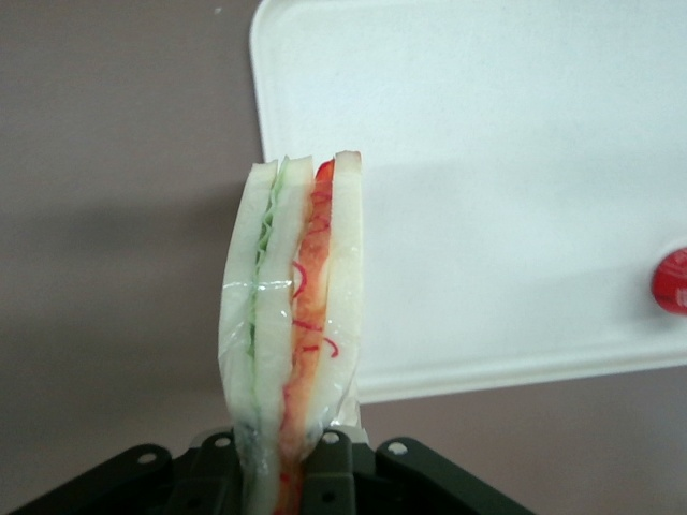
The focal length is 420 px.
Is the spot at pixel [93, 474] at less than 0.22 m from the camera? -> yep
Is the upright sandwich @ [293, 321] at less than 0.08 m from the camera? -> nope
Is the spot at pixel [507, 475] at less than 0.7 m from the camera? -> yep
Is the spot at pixel [439, 65] at less than 0.6 m from the camera? -> yep
Is the spot at pixel [186, 34] at less than 0.6 m from the camera? -> yep
